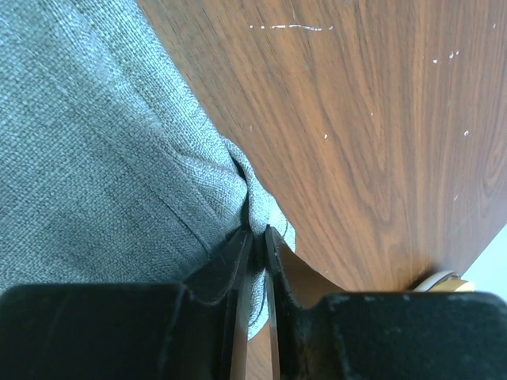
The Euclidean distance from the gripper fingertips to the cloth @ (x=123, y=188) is 7.0 cm.
